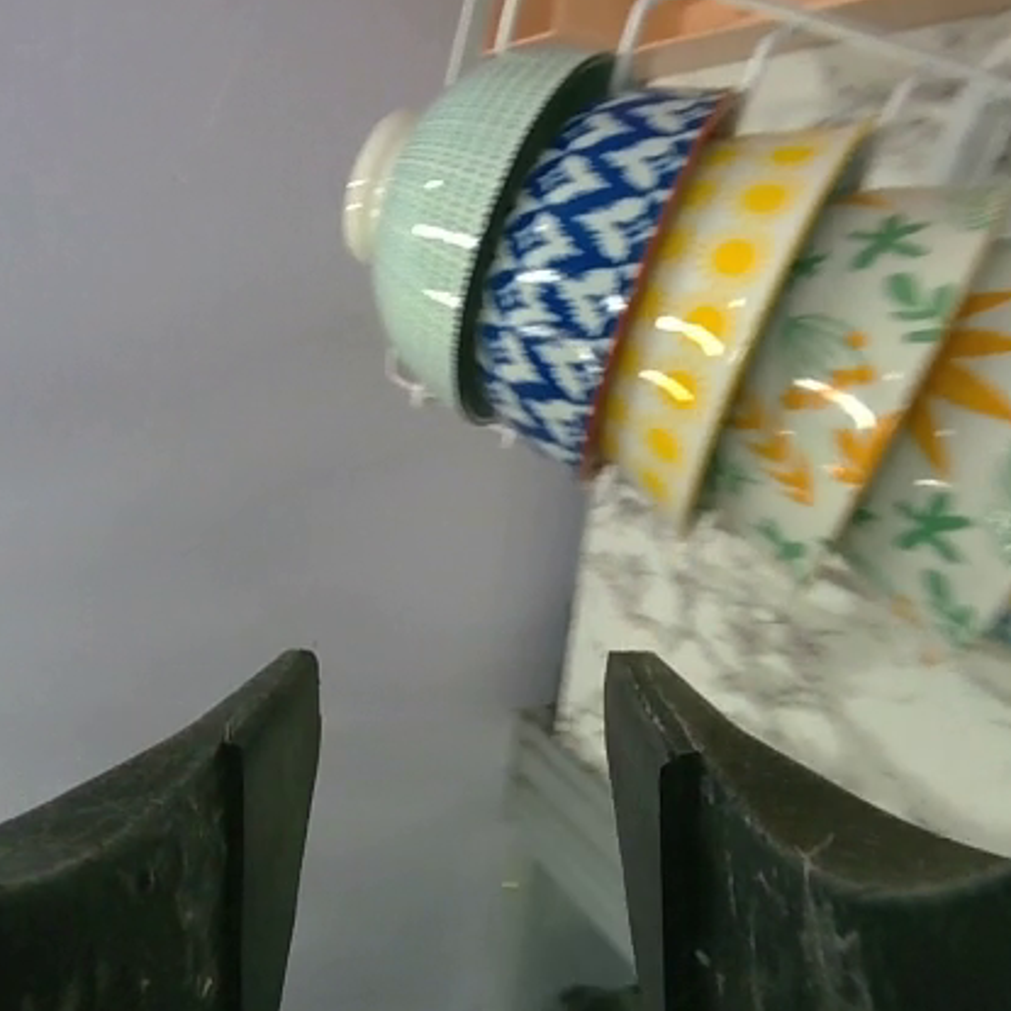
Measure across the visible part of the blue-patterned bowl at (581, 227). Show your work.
True size ~ 9.3 cm
Edge pixels: (511, 427), (648, 89)
Size in the image = sqrt((648 - 511)**2 + (427 - 89)**2) = 365 px
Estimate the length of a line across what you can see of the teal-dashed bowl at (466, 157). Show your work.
True size ~ 9.3 cm
Edge pixels: (412, 376), (528, 50)
Size in the image = sqrt((528 - 412)**2 + (376 - 50)**2) = 346 px
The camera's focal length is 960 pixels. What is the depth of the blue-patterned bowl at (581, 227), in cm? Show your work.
Distance from the camera = focal length * true size / size in the image = 960 * 9.3 / 365 = 24.5 cm
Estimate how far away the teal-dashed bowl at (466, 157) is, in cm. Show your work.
Distance from the camera = focal length * true size / size in the image = 960 * 9.3 / 346 = 25.8 cm
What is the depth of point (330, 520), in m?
0.58
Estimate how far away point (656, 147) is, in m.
0.23
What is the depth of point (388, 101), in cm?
52.3
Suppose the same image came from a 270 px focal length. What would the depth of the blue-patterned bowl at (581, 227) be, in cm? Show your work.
Distance from the camera = focal length * true size / size in the image = 270 * 9.3 / 365 = 6.9 cm
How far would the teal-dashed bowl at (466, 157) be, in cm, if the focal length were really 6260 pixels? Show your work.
Distance from the camera = focal length * true size / size in the image = 6260 * 9.3 / 346 = 168.3 cm
